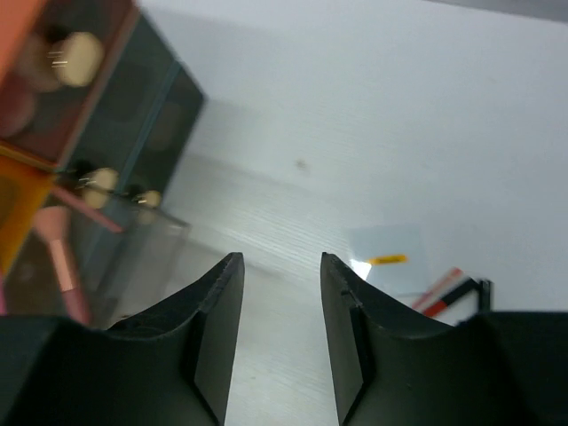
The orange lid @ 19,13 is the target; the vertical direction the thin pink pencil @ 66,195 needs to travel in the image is up.
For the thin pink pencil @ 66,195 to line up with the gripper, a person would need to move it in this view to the right.
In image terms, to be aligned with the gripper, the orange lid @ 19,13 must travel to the right.
